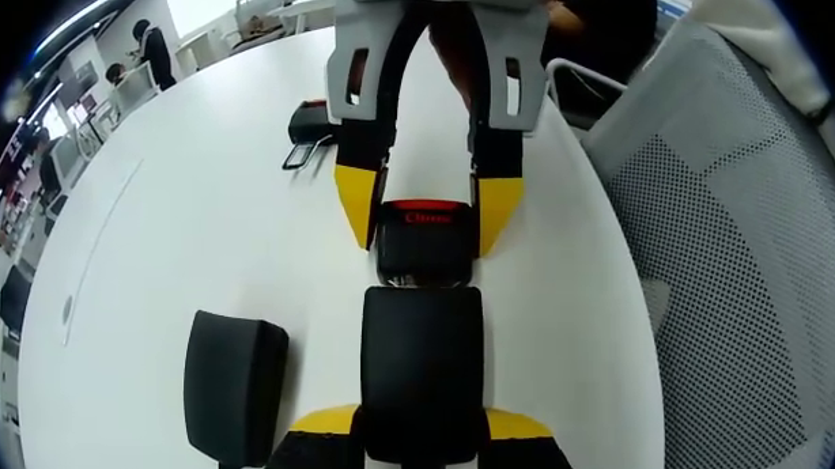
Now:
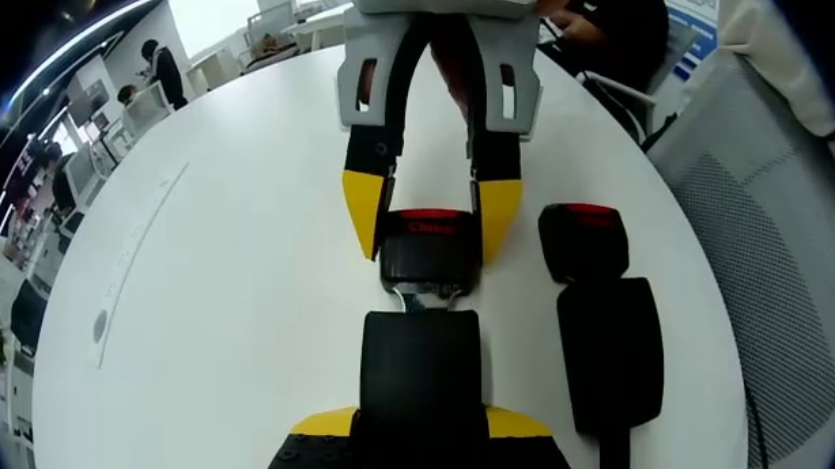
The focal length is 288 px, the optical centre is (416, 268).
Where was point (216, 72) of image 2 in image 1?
[206, 52]
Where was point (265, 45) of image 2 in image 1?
[252, 27]
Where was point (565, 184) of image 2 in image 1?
[445, 173]
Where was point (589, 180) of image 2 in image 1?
hidden
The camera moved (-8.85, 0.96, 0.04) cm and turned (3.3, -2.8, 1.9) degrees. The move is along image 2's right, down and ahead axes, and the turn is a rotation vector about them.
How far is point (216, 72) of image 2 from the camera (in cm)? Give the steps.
In image 1: (206, 52)
Lens distortion: too large to triangulate
Depth ≈ 216.1 cm
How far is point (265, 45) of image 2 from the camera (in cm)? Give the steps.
In image 1: (252, 27)
Lens distortion: too large to triangulate
Depth ≈ 163.9 cm
